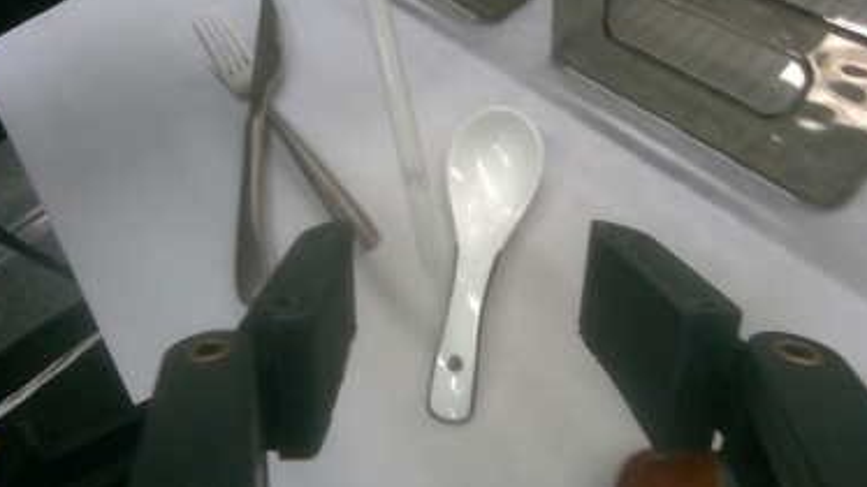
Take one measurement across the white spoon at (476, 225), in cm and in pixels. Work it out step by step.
True size ≈ 12.3 cm
Opposite edges: (431, 381), (511, 110)
Size in pixels = √((511 − 431)² + (381 − 110)²) = 283 px
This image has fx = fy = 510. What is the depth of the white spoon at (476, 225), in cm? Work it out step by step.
Depth = focal length × true size ÷ size in pixels = 510 × 12.3 ÷ 283 = 22.2 cm
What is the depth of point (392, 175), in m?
0.25
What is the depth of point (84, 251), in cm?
26.1
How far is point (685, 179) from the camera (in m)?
0.22
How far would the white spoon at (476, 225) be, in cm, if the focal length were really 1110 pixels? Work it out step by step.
Depth = focal length × true size ÷ size in pixels = 1110 × 12.3 ÷ 283 = 48.2 cm
